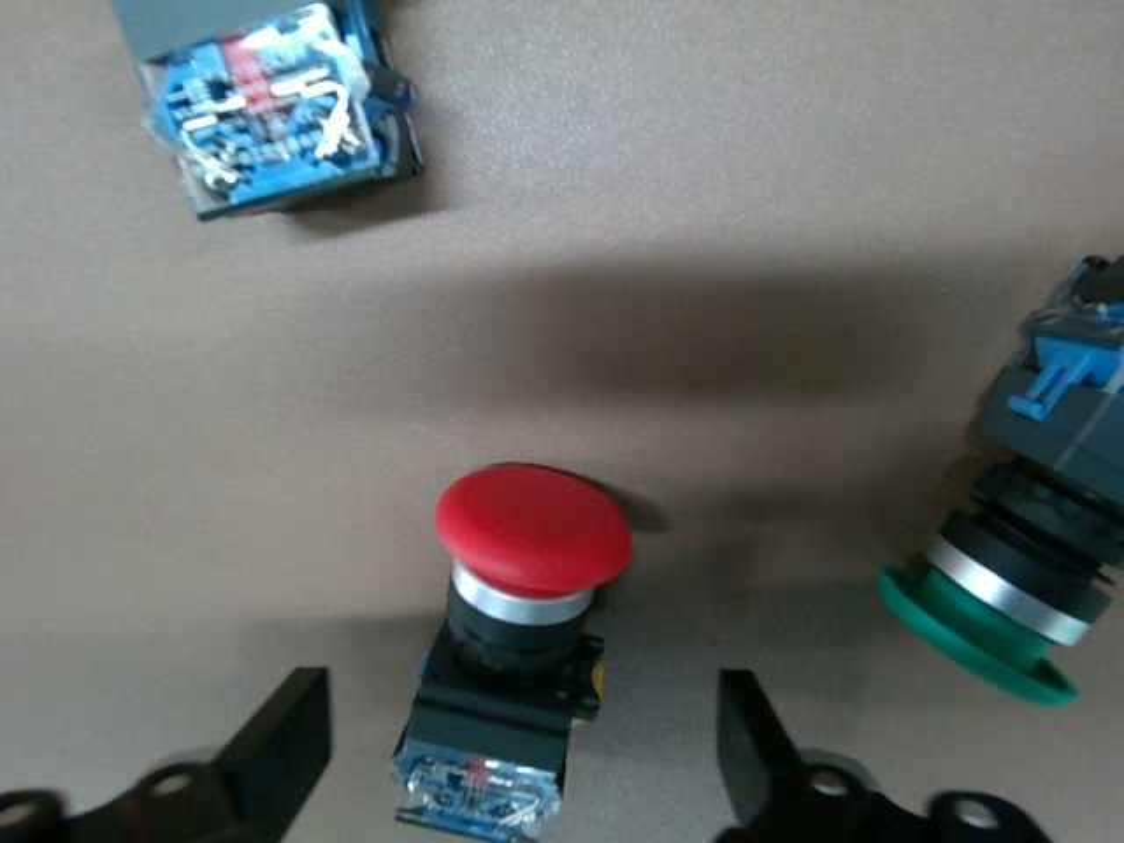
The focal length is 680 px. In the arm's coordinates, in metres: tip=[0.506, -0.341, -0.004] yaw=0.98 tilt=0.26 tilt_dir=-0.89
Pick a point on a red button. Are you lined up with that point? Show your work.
Red button: at (533, 527)
Where the gripper would land: (524, 686)
Error right in the picture ≈ 0.005 m
Error up in the picture ≈ 0.049 m
Picture right, in the arm's axes = (cos(yaw), sin(yaw)) = (cos(0.98), sin(0.98)) = (0.557, 0.830)
Picture up, in the arm's axes = (-sin(yaw), cos(yaw)) = (-0.830, 0.557)
Move = error right * picture right + error up * picture up = 0.005 * (0.557, 0.830) + 0.049 * (-0.830, 0.557) = (-0.038, 0.031) m
Goal = tip + move = (0.506, -0.341) + (-0.038, 0.031) = (0.468, -0.310) m
Distance to move = sqrt((-0.038)^2 + 0.031^2) = 0.049 m
Lined up (within 0.02 m)? 0.049 >= 0.02, so no
